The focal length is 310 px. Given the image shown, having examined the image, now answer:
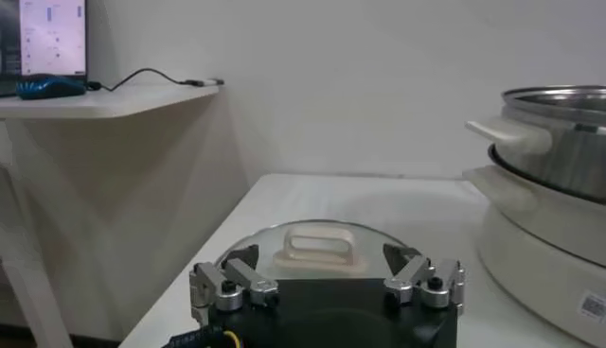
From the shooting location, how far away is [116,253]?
94.3 centimetres

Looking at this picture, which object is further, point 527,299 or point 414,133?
point 414,133

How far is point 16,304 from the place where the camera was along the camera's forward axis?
1109 mm

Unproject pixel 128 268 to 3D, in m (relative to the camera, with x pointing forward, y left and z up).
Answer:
(0.953, 0.549, -0.281)

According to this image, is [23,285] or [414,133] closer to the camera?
[414,133]

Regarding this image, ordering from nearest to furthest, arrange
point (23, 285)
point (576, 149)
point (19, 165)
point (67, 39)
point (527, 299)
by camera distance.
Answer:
1. point (576, 149)
2. point (527, 299)
3. point (67, 39)
4. point (23, 285)
5. point (19, 165)

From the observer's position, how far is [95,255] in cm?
96.2

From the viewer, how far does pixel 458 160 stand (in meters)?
0.682

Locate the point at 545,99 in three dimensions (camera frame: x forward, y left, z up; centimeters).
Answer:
(42.1, -32.8, 10.5)

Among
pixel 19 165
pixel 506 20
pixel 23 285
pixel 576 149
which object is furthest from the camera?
pixel 19 165

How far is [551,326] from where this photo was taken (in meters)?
0.315

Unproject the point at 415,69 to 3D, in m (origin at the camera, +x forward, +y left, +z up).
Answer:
(0.640, -0.226, 0.222)

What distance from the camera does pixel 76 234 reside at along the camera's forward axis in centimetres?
94.8

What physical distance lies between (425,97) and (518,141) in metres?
0.396

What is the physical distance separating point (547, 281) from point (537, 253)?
0.027m

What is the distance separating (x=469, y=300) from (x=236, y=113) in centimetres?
59.9

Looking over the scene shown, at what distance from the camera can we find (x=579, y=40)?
0.571 meters

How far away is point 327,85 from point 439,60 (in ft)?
0.770

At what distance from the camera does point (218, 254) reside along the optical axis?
0.453 m

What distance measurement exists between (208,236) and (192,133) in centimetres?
28.7

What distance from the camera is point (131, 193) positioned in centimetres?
86.1

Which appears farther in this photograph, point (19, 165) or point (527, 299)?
point (19, 165)

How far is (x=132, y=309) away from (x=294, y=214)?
0.796 m
